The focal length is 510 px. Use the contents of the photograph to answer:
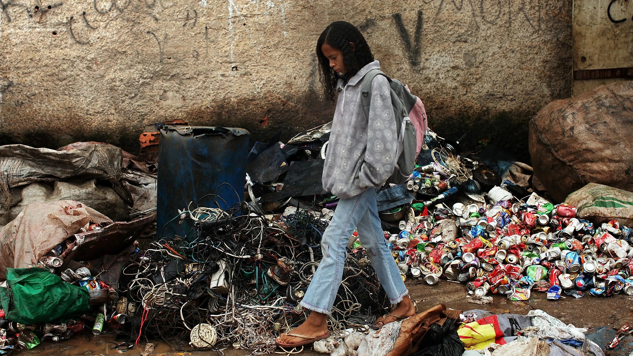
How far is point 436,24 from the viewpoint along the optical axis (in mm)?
5973

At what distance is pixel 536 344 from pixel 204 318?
71.8 inches

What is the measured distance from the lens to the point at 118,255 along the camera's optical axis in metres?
3.55

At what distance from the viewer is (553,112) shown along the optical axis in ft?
16.7

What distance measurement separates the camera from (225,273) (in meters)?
3.17

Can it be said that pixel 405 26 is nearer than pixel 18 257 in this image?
No

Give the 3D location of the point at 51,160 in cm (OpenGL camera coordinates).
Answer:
(-229, 15, -438)

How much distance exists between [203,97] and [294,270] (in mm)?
3230

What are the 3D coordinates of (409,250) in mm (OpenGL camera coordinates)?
(773, -604, -4219)

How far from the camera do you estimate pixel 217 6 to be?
579 centimetres

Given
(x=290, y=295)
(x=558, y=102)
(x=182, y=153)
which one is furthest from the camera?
(x=558, y=102)

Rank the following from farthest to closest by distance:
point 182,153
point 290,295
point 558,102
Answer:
point 558,102, point 182,153, point 290,295

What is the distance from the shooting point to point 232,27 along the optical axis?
5828mm

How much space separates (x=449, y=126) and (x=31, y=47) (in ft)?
16.0

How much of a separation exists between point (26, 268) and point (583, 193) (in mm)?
4301

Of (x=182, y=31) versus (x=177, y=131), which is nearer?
(x=177, y=131)

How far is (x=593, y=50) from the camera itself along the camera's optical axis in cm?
588

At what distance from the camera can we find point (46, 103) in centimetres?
574

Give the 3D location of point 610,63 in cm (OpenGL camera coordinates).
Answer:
(339, 132, -584)

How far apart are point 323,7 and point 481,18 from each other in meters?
1.86

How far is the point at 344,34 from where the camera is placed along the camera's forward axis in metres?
2.70

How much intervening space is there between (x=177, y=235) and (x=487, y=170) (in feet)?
10.9

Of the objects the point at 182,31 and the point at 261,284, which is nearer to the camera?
the point at 261,284
